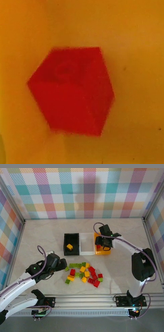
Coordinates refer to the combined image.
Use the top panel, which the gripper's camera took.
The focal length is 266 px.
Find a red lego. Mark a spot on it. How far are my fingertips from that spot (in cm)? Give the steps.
Where the fingertips would meet: pixel (86, 147), depth ≈ 9.3 cm
Red lego: pixel (71, 89), depth ≈ 13.2 cm
Ahead = object depth - fingertip depth = 13.2 - 9.3 = 3.9 cm
Right of the fingertips ≈ -0.7 cm
Down from the fingertips ≈ -1.4 cm
Distance = sqrt(ahead^2 + right^2 + down^2) = sqrt(3.9^2 + (-0.7)^2 + (-1.4)^2) = 4.2 cm
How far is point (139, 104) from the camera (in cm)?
17.6
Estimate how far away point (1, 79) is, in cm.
11.7
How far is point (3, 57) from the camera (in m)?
0.121
